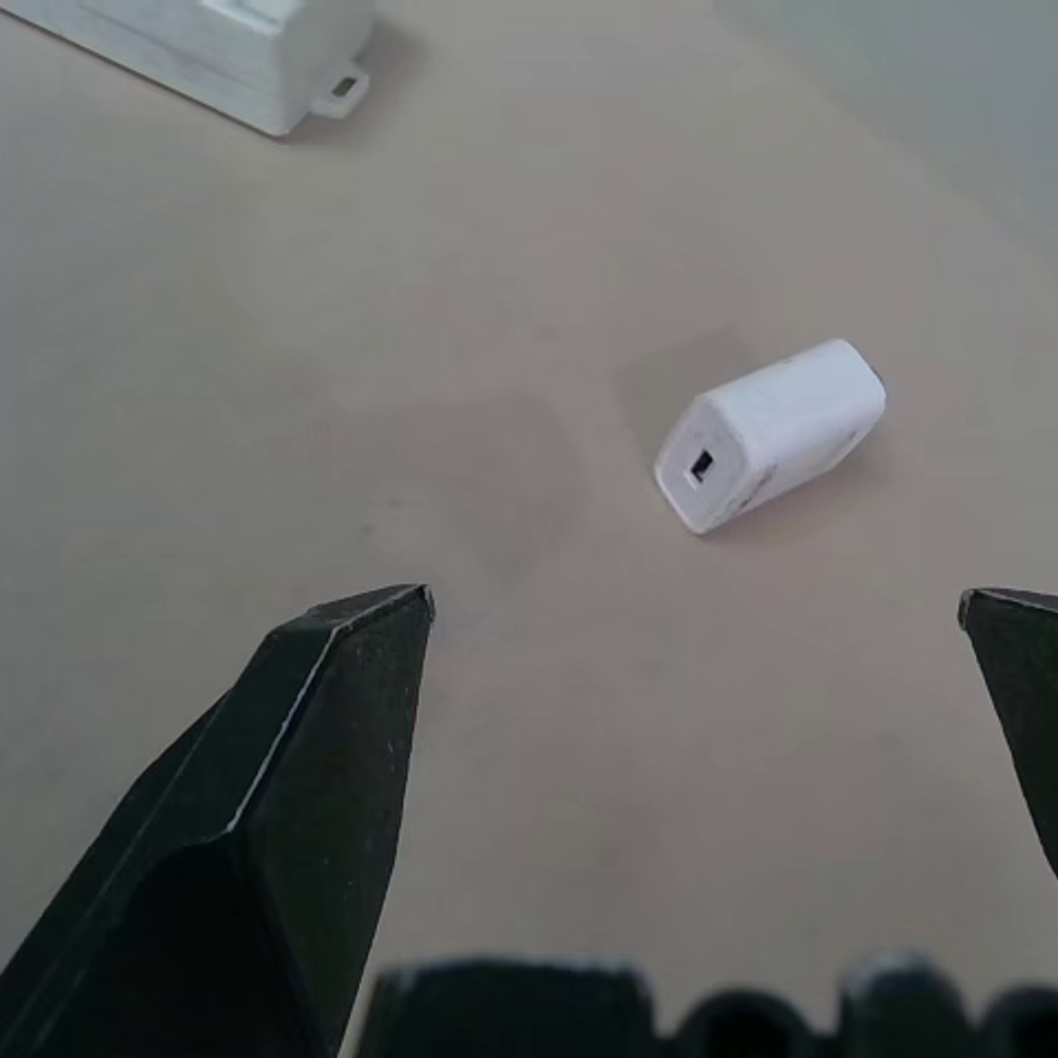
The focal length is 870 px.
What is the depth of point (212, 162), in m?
0.19
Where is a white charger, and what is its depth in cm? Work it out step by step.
Position in the image: (776, 428)
Endpoints: (660, 486), (877, 377)
Size in the image = sqrt((877 - 660)**2 + (486 - 377)**2) = 243 px
Actual size ~ 5.2 cm
Distance from the camera = focal length * actual size / size in the image = 870 * 5.2 / 243 = 18.6 cm
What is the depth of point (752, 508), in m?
0.20
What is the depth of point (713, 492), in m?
0.18
